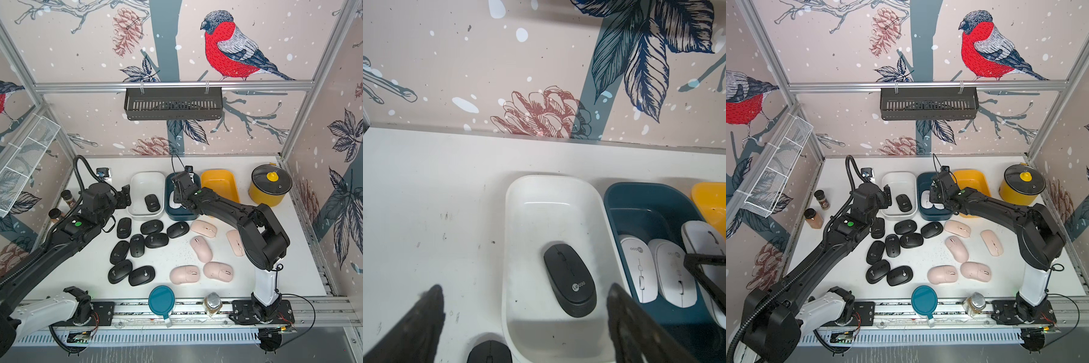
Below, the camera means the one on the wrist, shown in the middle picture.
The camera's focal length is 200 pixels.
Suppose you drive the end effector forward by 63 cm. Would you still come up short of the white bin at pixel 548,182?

no

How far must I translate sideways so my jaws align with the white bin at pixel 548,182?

46 mm right

